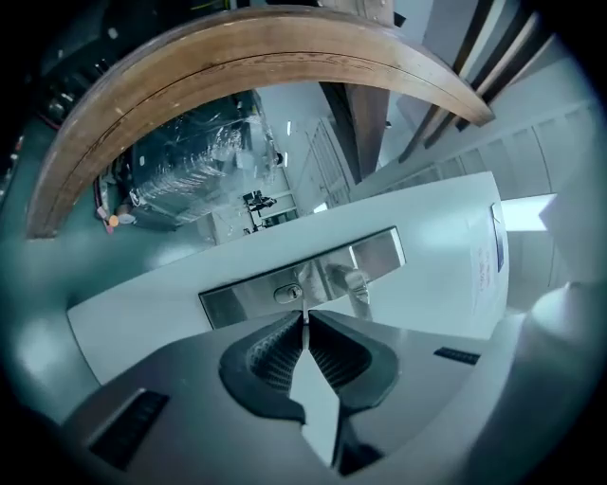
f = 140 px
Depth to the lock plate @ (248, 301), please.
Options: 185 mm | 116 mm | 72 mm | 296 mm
185 mm
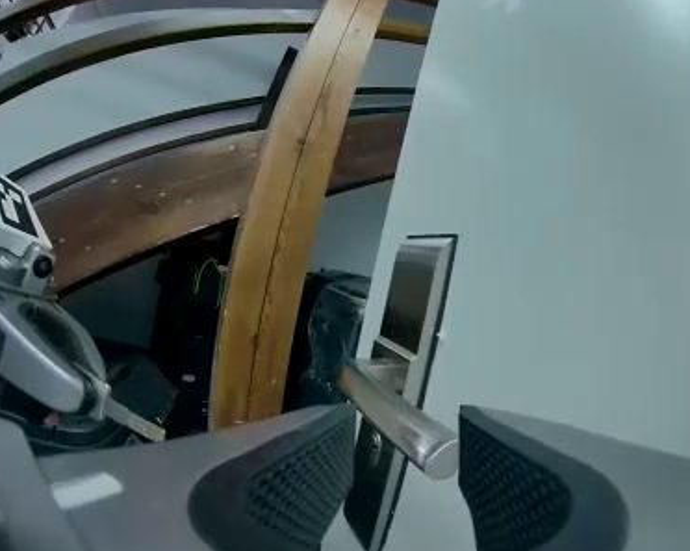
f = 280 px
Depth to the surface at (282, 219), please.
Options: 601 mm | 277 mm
601 mm
